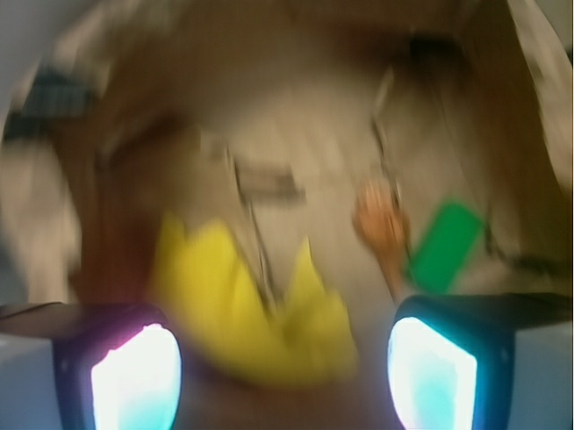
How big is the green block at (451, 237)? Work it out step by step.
Physical size ~ 6.3 cm
Edges: (421, 287), (468, 209)
Size in the image = sqrt((468 - 421)**2 + (287 - 209)**2) = 91 px
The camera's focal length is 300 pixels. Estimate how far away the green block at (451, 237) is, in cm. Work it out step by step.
Depth = focal length * physical size / size in the image = 300 * 6.3 / 91 = 20.8 cm
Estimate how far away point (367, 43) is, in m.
0.210
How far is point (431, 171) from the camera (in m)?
0.215
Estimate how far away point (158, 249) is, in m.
0.202
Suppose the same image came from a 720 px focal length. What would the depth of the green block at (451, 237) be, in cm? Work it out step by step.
Depth = focal length * physical size / size in the image = 720 * 6.3 / 91 = 49.8 cm
